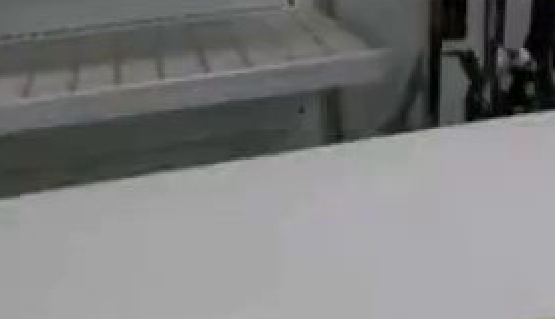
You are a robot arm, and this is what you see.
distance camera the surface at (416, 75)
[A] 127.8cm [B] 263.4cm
A
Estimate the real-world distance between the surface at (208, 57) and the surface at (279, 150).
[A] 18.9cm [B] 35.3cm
B
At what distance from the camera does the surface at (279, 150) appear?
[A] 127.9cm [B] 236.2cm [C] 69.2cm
A
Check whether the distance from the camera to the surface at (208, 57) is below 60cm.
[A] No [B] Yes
A
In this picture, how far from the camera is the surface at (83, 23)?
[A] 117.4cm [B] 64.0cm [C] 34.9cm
A
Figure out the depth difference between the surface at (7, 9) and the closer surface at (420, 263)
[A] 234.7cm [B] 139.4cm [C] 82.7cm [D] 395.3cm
C
